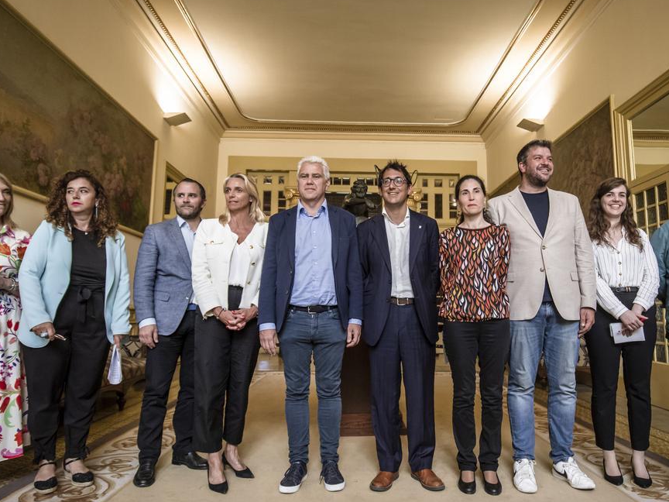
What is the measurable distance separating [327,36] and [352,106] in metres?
2.32

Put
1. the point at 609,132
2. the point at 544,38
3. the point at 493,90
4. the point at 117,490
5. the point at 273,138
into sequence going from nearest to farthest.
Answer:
the point at 117,490 → the point at 609,132 → the point at 544,38 → the point at 493,90 → the point at 273,138

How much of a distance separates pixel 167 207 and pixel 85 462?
522 centimetres

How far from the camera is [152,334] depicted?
2.53 metres

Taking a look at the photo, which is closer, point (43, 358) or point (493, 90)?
point (43, 358)

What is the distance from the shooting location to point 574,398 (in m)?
2.43

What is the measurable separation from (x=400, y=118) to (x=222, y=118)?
3.65m

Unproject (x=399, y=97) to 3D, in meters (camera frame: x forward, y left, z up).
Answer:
(8.20, -1.18, 2.78)

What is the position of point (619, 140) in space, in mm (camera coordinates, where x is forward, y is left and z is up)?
(4987, -3213, 1245)

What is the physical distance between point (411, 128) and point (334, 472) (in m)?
8.35

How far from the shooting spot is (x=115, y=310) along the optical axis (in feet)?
8.54

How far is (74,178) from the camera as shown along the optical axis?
258 cm

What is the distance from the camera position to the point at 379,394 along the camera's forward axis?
7.96 ft

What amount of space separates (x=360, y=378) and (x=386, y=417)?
3.10ft

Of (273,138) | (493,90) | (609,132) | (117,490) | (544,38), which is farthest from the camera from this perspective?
(273,138)

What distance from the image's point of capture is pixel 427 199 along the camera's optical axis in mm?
10175

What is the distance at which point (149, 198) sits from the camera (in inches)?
263

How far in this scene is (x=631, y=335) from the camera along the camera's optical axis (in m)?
2.35

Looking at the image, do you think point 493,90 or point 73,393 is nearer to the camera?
point 73,393

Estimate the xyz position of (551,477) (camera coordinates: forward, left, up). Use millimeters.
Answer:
(2461, -1200, -1249)

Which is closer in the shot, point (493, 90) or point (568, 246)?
point (568, 246)

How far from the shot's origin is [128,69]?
19.8ft

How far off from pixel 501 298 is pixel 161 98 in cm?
642
